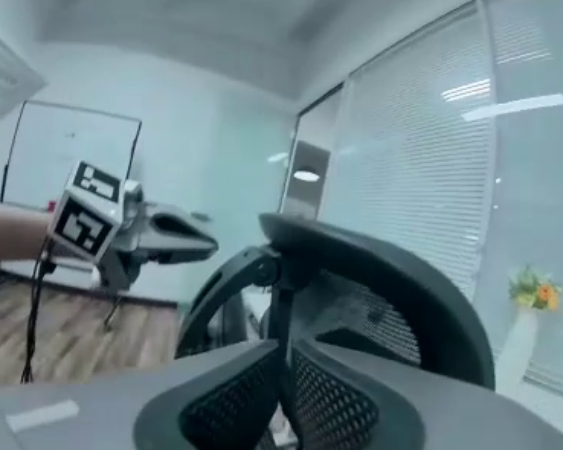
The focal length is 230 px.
- Measure the straight-line distance from the point at (278,133) to the point at (249,182). Measure in centimetres.
= 63
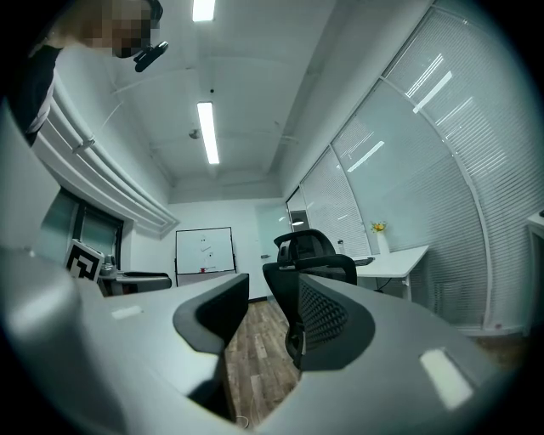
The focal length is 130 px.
- Measure the straight-line distance from the point at (325,114) to the point at (155,229). Measure in centimetres.
= 407
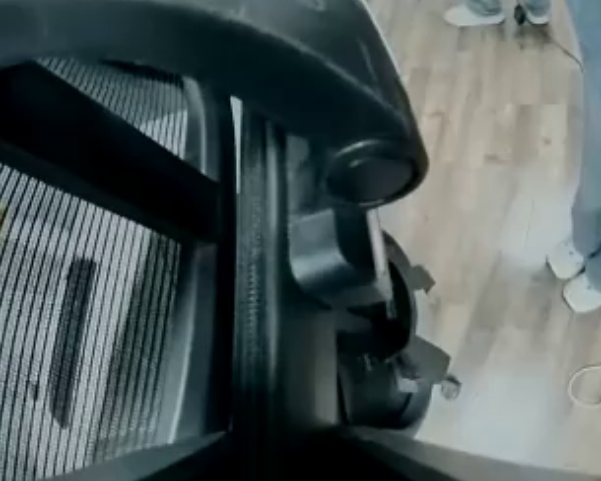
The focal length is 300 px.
- Measure the straight-line distance from the point at (487,276) to the point at (519,389). Measure in centimetres.
= 37
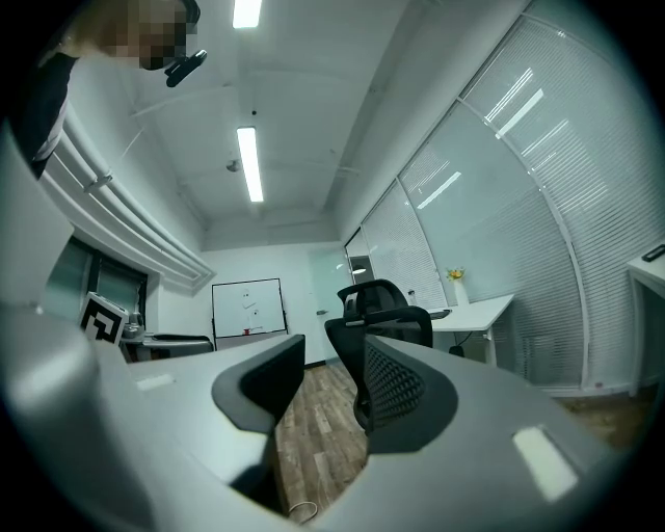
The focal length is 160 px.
- Measure the straight-line distance from the point at (233,145) to the point at (446,304). Measure in centimetres.
= 323
